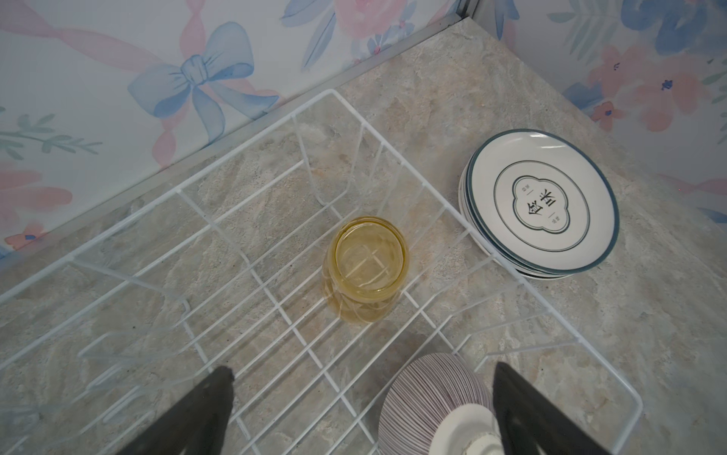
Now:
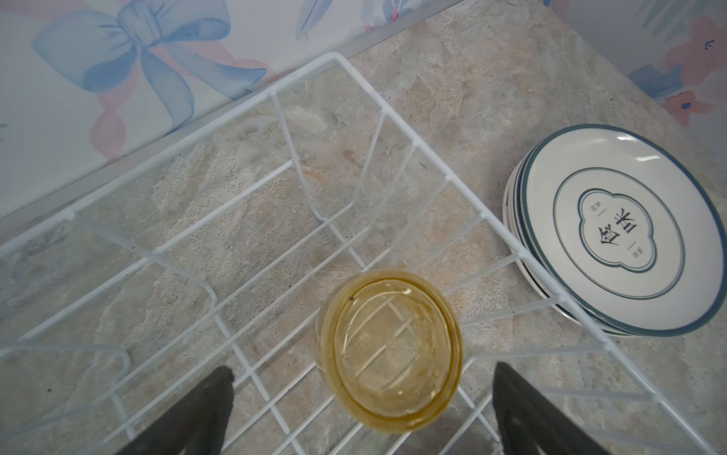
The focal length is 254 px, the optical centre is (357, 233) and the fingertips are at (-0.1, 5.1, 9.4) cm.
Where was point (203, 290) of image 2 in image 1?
[239, 257]
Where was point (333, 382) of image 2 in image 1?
[336, 276]
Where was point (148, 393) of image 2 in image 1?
[202, 327]
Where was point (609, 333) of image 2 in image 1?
[537, 277]
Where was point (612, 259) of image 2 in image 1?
[537, 225]
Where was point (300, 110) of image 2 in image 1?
[305, 126]
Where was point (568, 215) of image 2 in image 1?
[505, 196]
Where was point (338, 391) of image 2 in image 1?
[339, 282]
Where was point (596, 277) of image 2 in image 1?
[525, 238]
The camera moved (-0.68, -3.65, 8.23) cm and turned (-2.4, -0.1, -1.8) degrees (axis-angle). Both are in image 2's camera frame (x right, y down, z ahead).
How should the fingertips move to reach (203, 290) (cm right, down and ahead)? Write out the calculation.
In image 1: (239, 257)
Lens distortion: small
Corrected for the turn = (239, 257) rotated by (2.4, 0.1, 1.8) degrees = (239, 243)
Shift in y = 243 - 290 = -47 px
Pixels from centre = 243 - 233 = 10 px
Depth = (focal length * move down - pixels from centre * move ahead) / shift = (254 * (-3.65) - 10 * 8.23) / (-47) = (-927.1 - 82.3) / (-47) = -1009.4 / (-47) = 21.5 cm
Right of the camera: about -13.0 cm
Down from the camera: about 4.5 cm
From the fingertips = (right, down, depth) - fingertips = (-13.0, 4.5, 21.5) - (-0.1, 5.1, 9.4) = (-12.9, -0.6, 12.1) cm
Between the fingers? no
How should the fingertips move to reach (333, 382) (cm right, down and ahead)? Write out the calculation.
In image 1: (336, 276)
Lens distortion: small
Corrected for the turn = (336, 276) rotated by (2.4, 0.1, 1.8) degrees = (335, 264)
Shift in y = 264 - 382 = -118 px
Pixels from centre = 264 - 233 = 31 px
Depth = (focal length * move down - pixels from centre * move ahead) / shift = (254 * (-3.65) - 31 * 8.23) / (-118) = (-927.1 - 255.13) / (-118) = -1182.23 / (-118) = 10.0 cm
Right of the camera: about -1.0 cm
Down from the camera: about 5.4 cm
From the fingertips = (right, down, depth) - fingertips = (-1.0, 5.4, 10.0) - (-0.1, 5.1, 9.4) = (-0.9, 0.3, 0.6) cm
Between the fingers? yes
